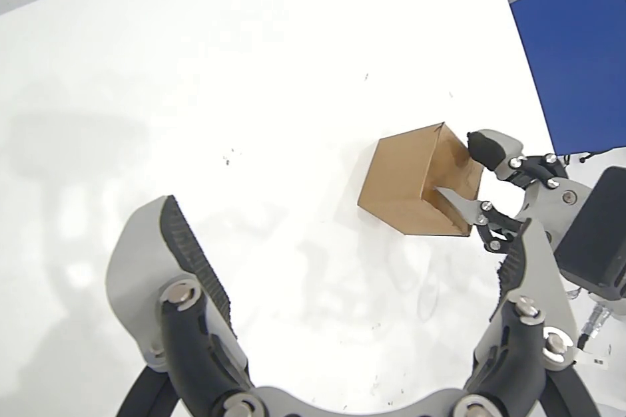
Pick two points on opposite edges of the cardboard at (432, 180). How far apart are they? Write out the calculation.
Physical size ≈ 10.9 cm
Opposite edges: (370, 168), (478, 189)
Apparent size = √((478 - 370)² + (189 - 168)²) = 110 px
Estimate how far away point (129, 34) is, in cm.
19.6
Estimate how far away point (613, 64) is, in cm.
93.9
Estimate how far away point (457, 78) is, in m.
0.451
